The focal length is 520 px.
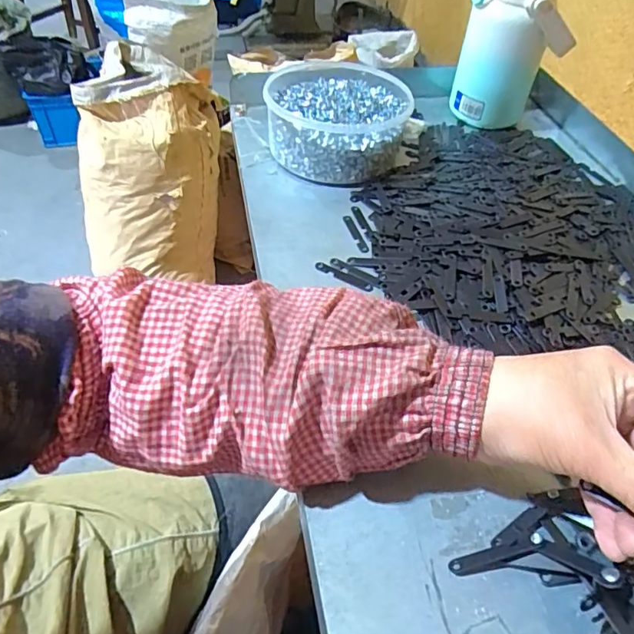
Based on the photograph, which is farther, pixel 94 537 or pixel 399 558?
pixel 94 537

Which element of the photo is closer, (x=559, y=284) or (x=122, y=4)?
(x=559, y=284)

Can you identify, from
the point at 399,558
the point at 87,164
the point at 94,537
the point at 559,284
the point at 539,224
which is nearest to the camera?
the point at 399,558

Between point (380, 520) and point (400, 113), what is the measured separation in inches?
15.18

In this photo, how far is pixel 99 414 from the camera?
0.304 m

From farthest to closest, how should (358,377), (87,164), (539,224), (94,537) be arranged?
(87,164)
(94,537)
(539,224)
(358,377)

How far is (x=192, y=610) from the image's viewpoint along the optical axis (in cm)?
50.6

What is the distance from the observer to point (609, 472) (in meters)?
0.231

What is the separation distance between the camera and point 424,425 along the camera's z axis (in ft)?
0.866

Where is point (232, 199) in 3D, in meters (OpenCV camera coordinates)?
(-0.252, -0.354, 1.536)

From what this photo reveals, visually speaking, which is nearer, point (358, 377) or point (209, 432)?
point (358, 377)

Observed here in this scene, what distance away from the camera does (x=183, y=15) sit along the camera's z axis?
133.4 centimetres

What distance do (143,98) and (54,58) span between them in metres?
0.962

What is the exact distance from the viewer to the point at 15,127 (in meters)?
1.960

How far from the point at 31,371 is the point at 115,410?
0.152 ft

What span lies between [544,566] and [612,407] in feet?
0.318

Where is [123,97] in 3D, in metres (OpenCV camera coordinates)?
(-0.413, -0.471, 1.086)

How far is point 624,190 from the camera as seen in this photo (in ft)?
1.718

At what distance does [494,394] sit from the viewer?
25.3 centimetres

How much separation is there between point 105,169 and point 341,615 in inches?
42.82

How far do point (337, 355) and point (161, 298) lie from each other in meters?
0.116

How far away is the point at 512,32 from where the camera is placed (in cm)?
52.3

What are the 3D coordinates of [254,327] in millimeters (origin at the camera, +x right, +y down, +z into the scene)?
(-34, 5, 281)
